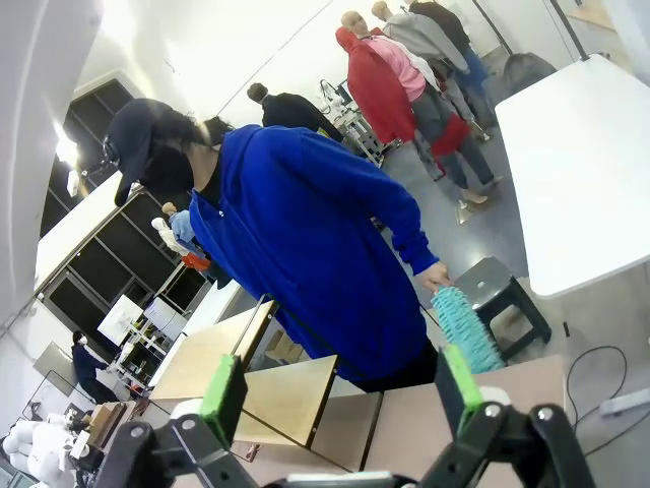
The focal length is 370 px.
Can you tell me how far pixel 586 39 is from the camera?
1482mm

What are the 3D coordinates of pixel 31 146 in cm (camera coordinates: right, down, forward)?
(-259.7, -94.2, 239.5)

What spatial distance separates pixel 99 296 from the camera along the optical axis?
5.689 metres

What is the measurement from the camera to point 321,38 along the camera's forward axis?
5077 millimetres

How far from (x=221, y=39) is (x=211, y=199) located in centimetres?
544.8

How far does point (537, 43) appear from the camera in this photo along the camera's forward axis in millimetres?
2299

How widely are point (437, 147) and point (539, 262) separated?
1.810 metres

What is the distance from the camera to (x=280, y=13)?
485.2 cm

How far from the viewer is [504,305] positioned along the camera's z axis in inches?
51.93

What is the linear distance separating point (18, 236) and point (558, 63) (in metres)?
5.705

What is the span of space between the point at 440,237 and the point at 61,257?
6.048 metres

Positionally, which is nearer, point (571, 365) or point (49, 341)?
point (571, 365)

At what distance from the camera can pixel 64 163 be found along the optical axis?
510.5 centimetres

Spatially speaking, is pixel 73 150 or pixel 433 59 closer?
pixel 433 59

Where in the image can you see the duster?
(465, 330)

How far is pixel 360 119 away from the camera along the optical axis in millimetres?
4989

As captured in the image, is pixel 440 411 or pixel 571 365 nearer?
pixel 440 411

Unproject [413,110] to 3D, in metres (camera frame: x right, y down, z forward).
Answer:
(0.599, -0.969, 2.307)
